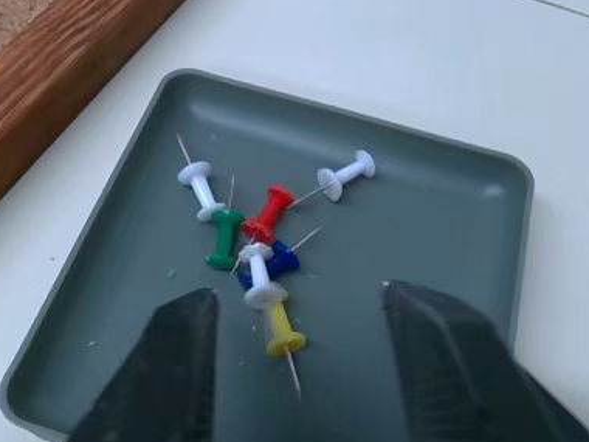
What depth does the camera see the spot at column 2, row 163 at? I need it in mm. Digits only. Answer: 135
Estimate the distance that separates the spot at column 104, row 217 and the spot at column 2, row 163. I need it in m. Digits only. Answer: 0.027
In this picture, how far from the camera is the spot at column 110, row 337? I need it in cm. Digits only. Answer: 12.7
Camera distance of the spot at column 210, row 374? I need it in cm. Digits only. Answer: 7.5
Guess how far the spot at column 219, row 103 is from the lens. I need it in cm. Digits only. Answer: 15.9
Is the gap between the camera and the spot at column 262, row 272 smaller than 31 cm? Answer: yes
